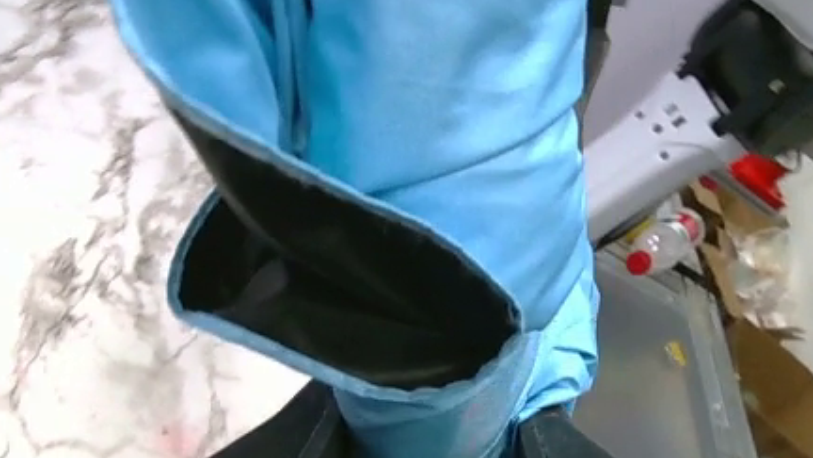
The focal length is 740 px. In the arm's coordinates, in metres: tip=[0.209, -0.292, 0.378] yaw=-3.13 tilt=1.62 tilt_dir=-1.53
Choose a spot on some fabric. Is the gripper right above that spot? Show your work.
Fabric: pixel (371, 29)
Spot straight below the gripper: below the picture
Gap right in the picture ≈ -0.050 m
Gap up in the picture ≈ -0.007 m, ignoring height (the point only appears above the landing spot because of the viewpoint)
Picture right, in the arm's axes = (cos(yaw), sin(yaw)) = (cos(-3.13), sin(-3.13)) = (-1.000, -0.012)
Picture up, in the arm's axes = (-sin(yaw), cos(yaw)) = (0.012, -1.000)
Move = gap right · picture right + gap up · picture up = -0.050 · (-1.000, -0.012) + (-0.007) · (0.012, -1.000) = (0.050, 0.008) m
Goal = tip + move = (0.209, -0.292) + (0.050, 0.008) = (0.259, -0.284) m
Distance to move = √(0.050² + 0.008²) = 0.051 m
Lined up (within 0.02 m)? 0.051 ≥ 0.02, so no
